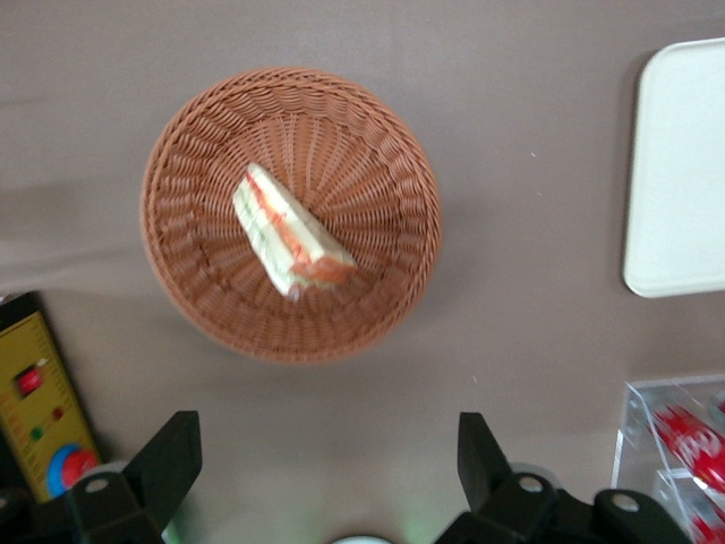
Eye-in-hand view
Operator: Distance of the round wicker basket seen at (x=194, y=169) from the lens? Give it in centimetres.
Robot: Roughly 44.3 cm.
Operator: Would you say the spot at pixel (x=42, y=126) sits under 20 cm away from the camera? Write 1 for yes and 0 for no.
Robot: 0
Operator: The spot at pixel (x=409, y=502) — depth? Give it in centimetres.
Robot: Close to 61.0 cm.
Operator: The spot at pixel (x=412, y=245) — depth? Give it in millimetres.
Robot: 451 mm or so.
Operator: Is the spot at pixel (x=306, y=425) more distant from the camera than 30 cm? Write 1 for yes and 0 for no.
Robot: 1
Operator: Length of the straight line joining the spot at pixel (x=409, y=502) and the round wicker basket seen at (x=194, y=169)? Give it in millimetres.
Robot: About 511 mm, straight-line.
